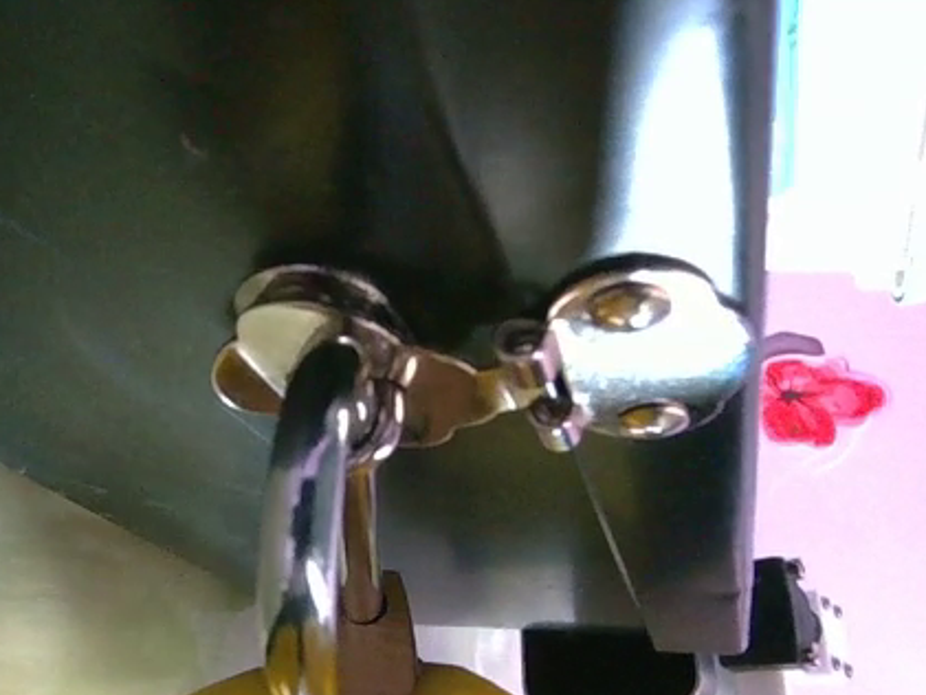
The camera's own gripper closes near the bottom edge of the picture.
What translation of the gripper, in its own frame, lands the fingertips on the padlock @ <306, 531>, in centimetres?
To get to the padlock @ <306, 531>: 0.3 cm to the left, 3.4 cm up and 1.9 cm back.
